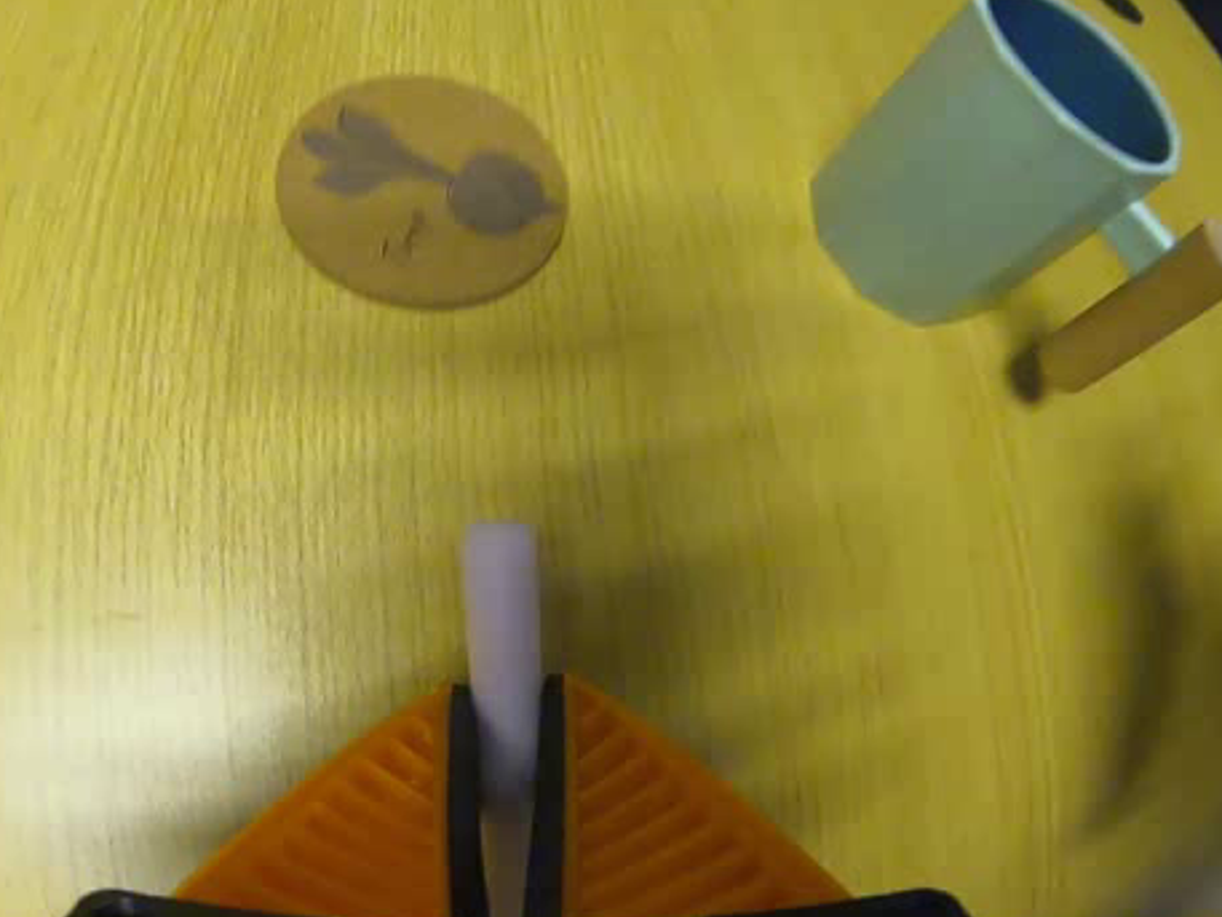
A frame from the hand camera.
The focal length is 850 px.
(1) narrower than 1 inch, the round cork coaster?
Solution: no
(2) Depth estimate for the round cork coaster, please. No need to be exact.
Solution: 9 inches
